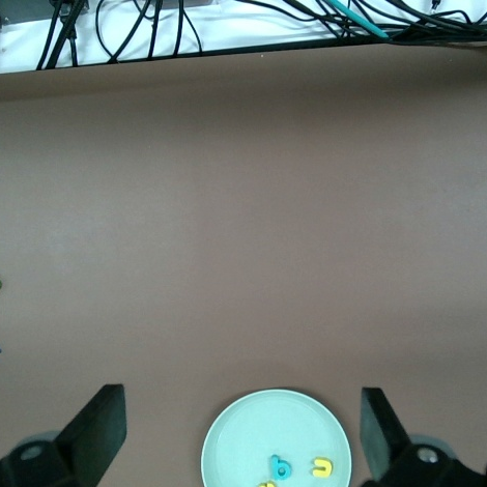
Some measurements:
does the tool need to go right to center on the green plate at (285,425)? yes
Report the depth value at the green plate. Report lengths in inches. 21.5 in
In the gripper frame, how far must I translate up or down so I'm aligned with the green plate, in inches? down by 8.8 in
